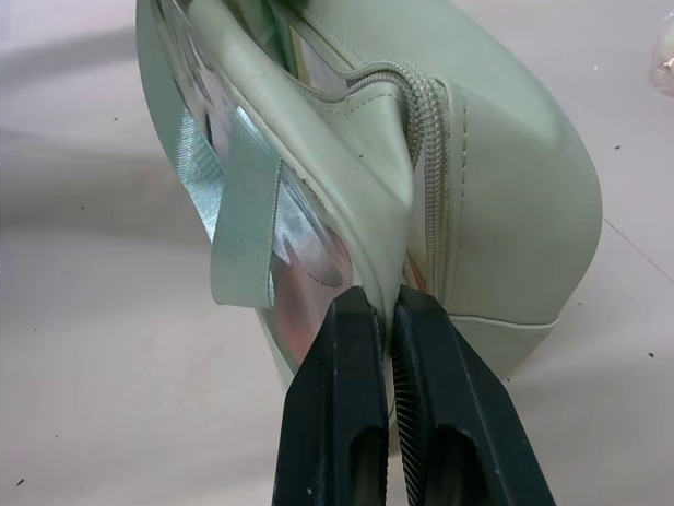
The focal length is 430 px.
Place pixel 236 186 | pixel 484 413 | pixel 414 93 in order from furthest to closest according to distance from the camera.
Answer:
pixel 236 186 → pixel 414 93 → pixel 484 413

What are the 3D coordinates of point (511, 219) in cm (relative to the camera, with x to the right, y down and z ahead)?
(4.1, -0.8, 10.0)

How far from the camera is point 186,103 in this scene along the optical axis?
18.3 cm

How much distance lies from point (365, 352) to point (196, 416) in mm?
152

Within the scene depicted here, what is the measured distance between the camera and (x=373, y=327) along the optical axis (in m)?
0.074

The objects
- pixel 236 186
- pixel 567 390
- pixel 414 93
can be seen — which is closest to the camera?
pixel 414 93

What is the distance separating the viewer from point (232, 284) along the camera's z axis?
0.497 ft

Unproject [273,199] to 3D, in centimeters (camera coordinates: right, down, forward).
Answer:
(-1.7, -1.4, 11.7)

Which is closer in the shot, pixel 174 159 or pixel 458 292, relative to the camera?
pixel 458 292

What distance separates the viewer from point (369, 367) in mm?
67

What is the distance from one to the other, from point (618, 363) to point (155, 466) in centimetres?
20.5

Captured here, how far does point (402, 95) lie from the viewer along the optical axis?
9.0 cm

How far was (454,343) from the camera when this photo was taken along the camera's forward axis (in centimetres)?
7.2

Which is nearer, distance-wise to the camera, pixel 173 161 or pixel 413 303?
pixel 413 303

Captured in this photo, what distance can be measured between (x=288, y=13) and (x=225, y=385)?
0.156 meters

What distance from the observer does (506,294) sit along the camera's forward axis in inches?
4.58

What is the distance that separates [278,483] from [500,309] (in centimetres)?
8.5

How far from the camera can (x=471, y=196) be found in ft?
0.311

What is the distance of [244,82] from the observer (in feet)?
0.333

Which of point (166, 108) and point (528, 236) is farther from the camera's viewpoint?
point (166, 108)

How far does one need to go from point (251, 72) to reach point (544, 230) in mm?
80

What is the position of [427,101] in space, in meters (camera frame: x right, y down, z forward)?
(0.018, -0.030, 0.086)

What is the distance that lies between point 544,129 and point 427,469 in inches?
3.03
